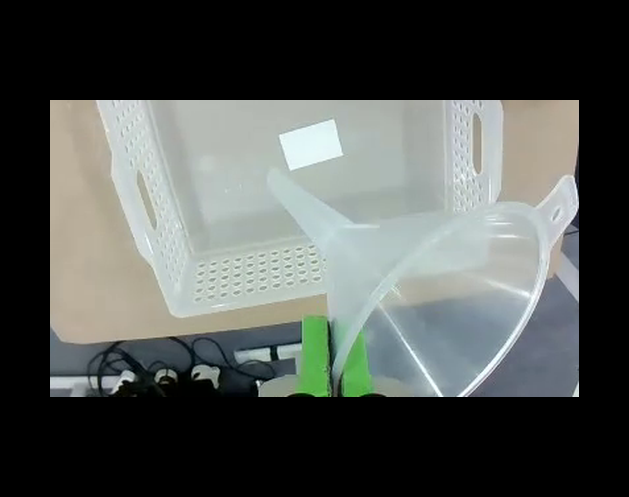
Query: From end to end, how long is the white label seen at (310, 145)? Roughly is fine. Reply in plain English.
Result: The physical length of the white label seen at (310, 145) comes to roughly 2 inches.
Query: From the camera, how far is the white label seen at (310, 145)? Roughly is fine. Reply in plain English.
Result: The distance from the camera to the white label seen at (310, 145) comes out to 16 inches.
